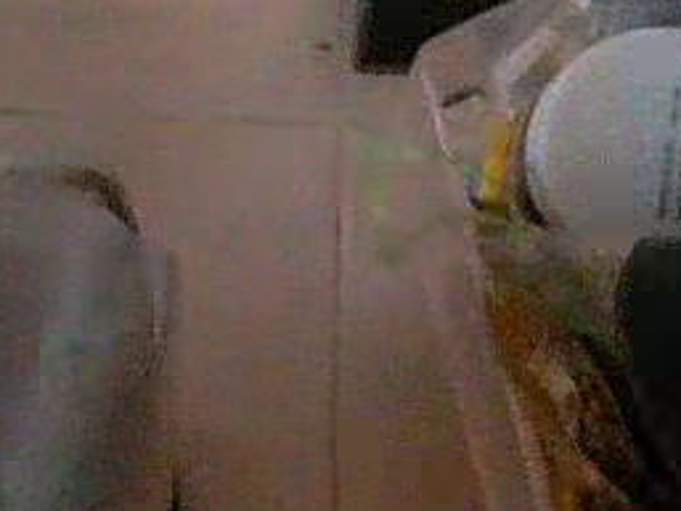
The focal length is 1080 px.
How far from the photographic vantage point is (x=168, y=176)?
527 millimetres

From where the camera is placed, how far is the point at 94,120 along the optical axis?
525 millimetres

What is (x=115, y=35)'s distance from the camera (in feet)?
1.727

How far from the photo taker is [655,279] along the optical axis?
0.102 meters

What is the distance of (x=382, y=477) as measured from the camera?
52.8 cm

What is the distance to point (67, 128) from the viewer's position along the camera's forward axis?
0.524 m

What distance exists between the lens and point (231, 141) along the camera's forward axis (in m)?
0.531

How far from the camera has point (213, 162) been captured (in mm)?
529

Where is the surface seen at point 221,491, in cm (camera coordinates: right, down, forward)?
(-5.8, 11.2, 52.1)

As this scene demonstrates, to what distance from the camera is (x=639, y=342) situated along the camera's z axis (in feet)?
0.346
